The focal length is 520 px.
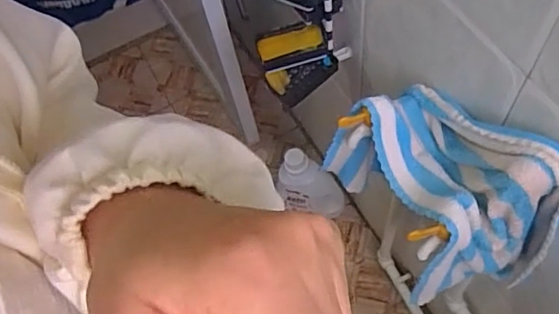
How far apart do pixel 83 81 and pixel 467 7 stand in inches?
16.46

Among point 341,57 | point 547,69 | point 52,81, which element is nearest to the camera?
point 52,81

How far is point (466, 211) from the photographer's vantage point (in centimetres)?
57.3

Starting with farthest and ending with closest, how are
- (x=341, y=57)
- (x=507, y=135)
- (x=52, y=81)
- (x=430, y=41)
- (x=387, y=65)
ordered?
1. (x=341, y=57)
2. (x=387, y=65)
3. (x=430, y=41)
4. (x=507, y=135)
5. (x=52, y=81)

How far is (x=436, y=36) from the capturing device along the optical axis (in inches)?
26.08

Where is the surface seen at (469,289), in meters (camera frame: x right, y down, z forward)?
(0.352, 0.244, 0.934)

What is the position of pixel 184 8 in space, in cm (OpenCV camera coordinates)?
(-30.9, -49.1, 176.6)

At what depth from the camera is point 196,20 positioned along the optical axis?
1.776 m

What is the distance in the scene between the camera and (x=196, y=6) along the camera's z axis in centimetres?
176.6

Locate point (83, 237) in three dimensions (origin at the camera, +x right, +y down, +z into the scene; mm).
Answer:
(-74, 31, 202)

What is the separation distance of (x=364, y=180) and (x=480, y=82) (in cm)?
25.8

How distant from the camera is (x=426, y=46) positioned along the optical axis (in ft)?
2.286

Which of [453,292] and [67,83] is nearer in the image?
[67,83]

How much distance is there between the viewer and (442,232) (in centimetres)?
56.7

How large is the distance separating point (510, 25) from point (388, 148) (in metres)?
0.201

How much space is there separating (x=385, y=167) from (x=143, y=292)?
529mm

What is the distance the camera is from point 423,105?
687 millimetres

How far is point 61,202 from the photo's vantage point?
0.698 ft

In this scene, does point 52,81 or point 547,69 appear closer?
point 52,81

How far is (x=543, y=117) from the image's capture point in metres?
0.541

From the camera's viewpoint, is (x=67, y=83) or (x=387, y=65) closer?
(x=67, y=83)

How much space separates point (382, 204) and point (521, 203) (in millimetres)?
780

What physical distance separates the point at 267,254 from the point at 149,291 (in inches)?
1.41
